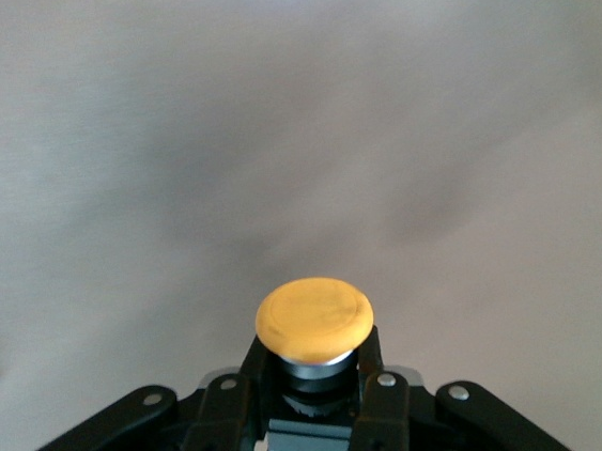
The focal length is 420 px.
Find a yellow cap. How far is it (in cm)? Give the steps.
Pixel: (312, 320)
Edges: (256, 320), (372, 320)
Apparent span = 372 - 256 = 116 px
True span ≈ 3.7 cm
Distance = focal length · true span / apparent span = 420 · 3.7 / 116 = 13.4 cm
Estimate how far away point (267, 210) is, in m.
0.241
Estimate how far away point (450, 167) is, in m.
0.239
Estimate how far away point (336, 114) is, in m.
0.219
